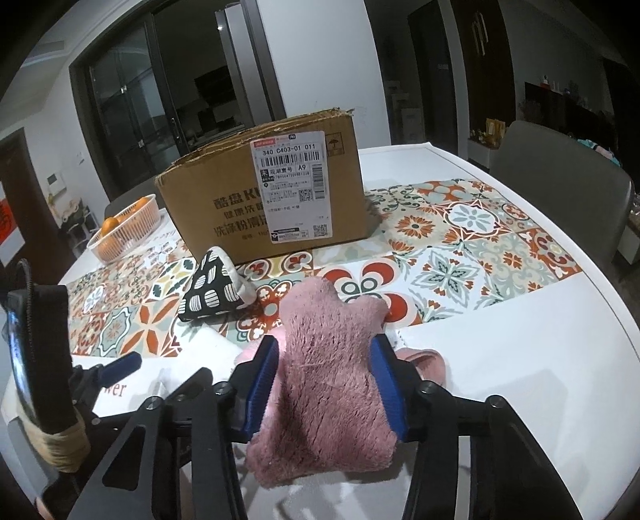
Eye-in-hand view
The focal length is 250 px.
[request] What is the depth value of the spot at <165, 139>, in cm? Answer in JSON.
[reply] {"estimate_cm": 234.5}
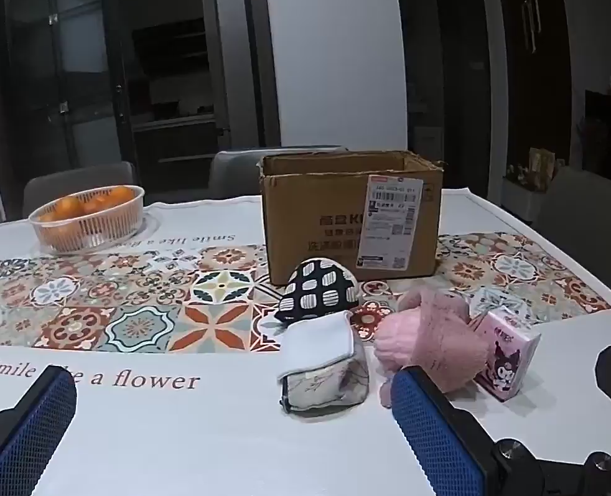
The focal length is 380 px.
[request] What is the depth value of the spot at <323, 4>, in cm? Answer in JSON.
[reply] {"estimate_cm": 142.0}
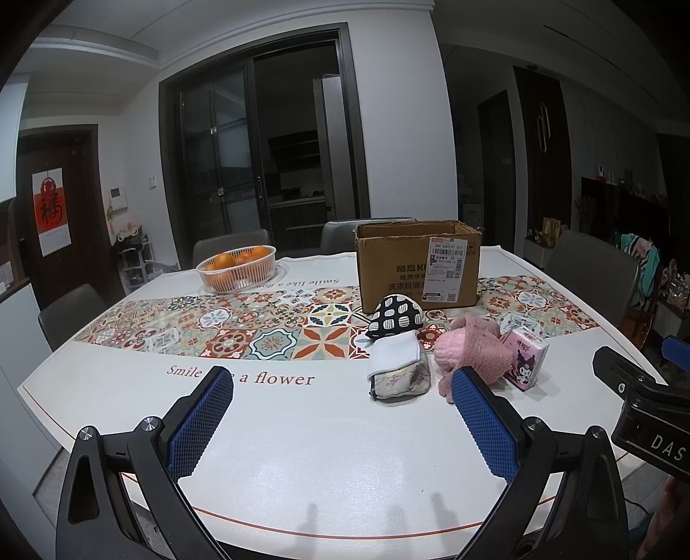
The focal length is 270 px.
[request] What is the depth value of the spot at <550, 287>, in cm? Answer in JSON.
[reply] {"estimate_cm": 51.5}
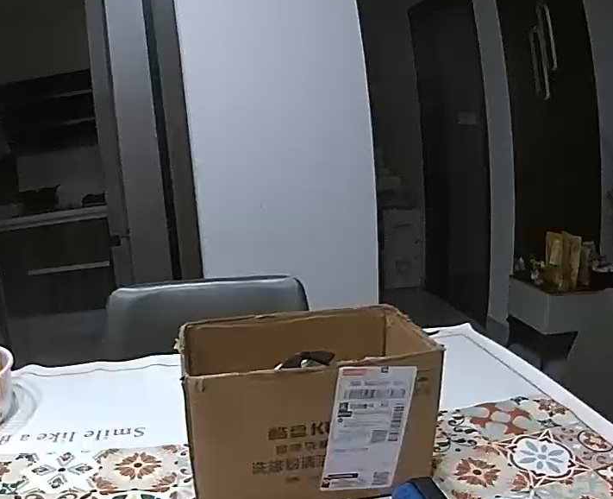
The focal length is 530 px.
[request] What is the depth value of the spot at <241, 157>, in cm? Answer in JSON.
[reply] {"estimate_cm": 163.1}
